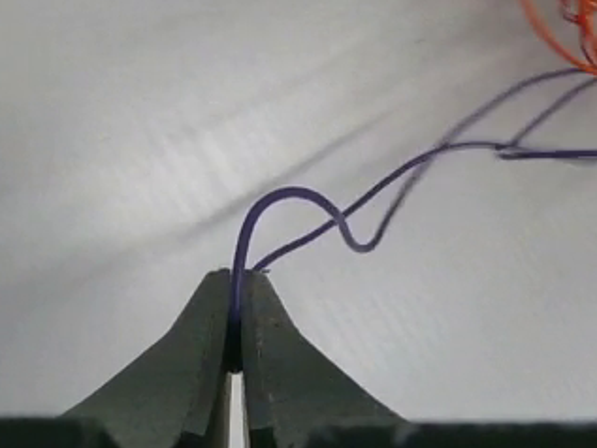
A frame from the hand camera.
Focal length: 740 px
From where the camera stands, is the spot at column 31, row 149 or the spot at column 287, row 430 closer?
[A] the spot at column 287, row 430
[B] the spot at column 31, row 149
A

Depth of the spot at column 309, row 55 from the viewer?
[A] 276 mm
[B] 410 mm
A

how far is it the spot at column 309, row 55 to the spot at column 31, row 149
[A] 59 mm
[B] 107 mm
B

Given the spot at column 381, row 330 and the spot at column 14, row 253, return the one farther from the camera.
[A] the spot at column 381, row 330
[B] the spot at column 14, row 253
A

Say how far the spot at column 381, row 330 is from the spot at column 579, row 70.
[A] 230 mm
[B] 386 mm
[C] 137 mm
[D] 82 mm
C

